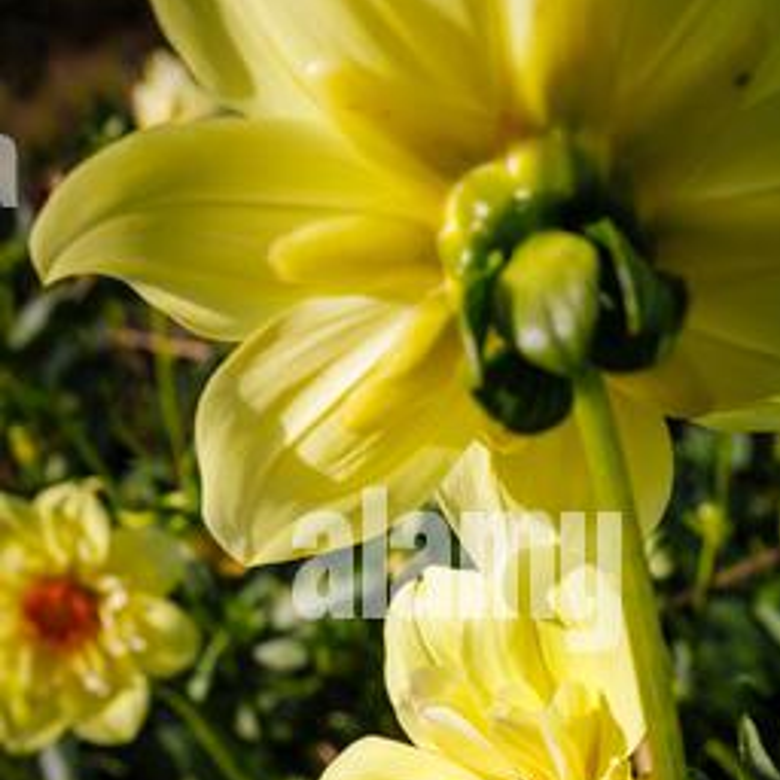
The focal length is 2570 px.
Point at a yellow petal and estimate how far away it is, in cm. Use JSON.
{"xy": [205, 214], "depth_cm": 27.6}
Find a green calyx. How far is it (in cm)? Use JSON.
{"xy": [549, 284], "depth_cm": 25.3}
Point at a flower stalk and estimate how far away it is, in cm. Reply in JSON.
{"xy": [668, 748], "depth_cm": 27.1}
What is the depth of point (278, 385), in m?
0.285
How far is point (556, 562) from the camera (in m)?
0.300
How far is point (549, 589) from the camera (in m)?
0.304
